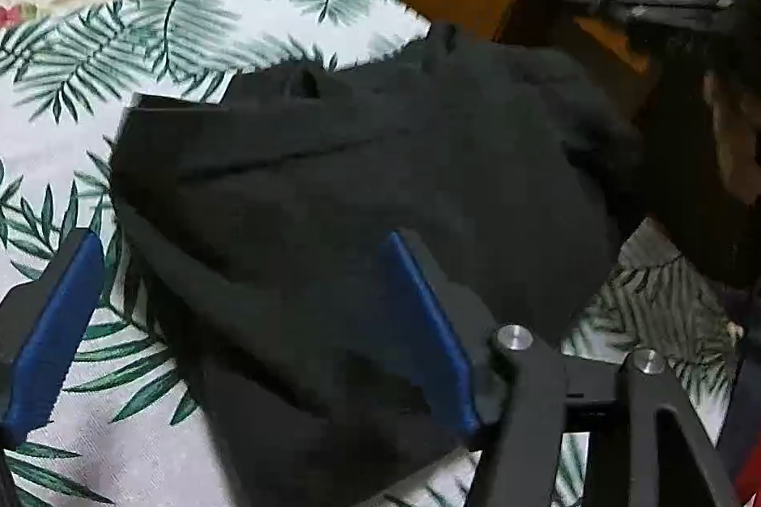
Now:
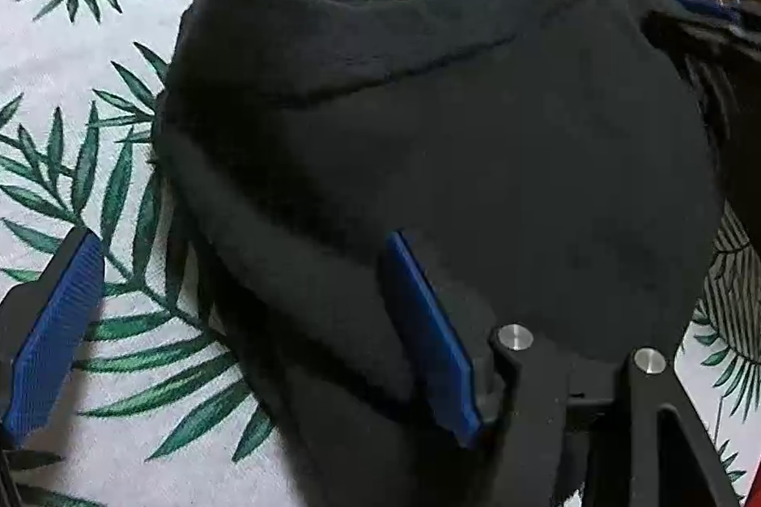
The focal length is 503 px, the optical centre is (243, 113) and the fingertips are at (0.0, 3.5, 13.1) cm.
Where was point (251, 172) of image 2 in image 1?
[179, 232]
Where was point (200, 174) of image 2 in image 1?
[145, 232]
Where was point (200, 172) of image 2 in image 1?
[145, 231]
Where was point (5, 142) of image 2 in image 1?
[11, 209]
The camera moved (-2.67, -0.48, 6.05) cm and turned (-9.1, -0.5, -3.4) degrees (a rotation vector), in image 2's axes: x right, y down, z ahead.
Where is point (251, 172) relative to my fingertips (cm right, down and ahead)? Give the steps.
Match in image 1: (179, 232)
Lens distortion: small
With the camera's turn undone = (179, 232) rotated by (9.1, 0.5, 3.4) degrees = (180, 146)
Disparity in x = 180 - 251 = -71 px
Pixels from centre = 180 - 243 = -63 px
Depth = (focal length · move right - pixels from centre · move ahead) / disparity = (503 · (-2.67) - (-63) · 6.05) / (-71) = (-1343.01 - (-381.15)) / (-71) = -961.86 / (-71) = 13.5 cm
Right of the camera = (x - centre x) · depth / focal length = (251 - 243) · 13.5 / 503 = 0.2 cm
Down from the camera = (y - centre y) · depth / focal length = (172 - 113) · 13.5 / 503 = 1.6 cm
From the fingertips = (right, down, depth) - fingertips = (0.2, 1.6, 13.5) - (0.0, 3.5, 13.1) = (0.2, -1.9, 0.4) cm
Between the fingers? maybe
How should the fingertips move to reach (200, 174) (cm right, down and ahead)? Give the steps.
Match in image 1: (145, 232)
Lens distortion: too large to triangulate
Estimated depth ≈ 12.9 cm
Right of the camera = (x - centre x) · depth / focal length = (200 - 243) · 12.9 / 503 = -1.1 cm
Down from the camera = (y - centre y) · depth / focal length = (174 - 113) · 12.9 / 503 = 1.6 cm
From the fingertips = (right, down, depth) - fingertips = (-1.1, 1.6, 12.9) - (0.0, 3.5, 13.1) = (-1.1, -1.9, -0.2) cm
Between the fingers? no
